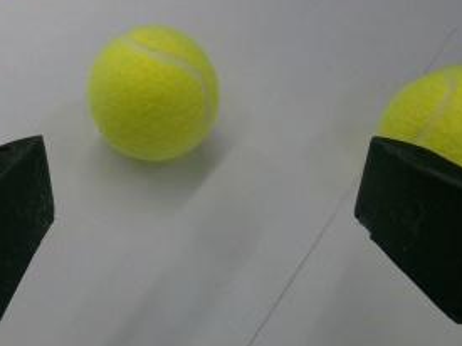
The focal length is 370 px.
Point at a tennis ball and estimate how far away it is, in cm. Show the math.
Pixel: (153, 88)
Edge pixels: (153, 27), (153, 160)
Size in pixels = 160 - 27 = 133 px
Real size ≈ 6.2 cm
Distance = focal length × real size / size in pixels = 370 × 6.2 / 133 = 17.2 cm
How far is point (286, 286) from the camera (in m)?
0.172
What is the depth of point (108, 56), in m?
0.167
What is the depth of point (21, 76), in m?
0.241
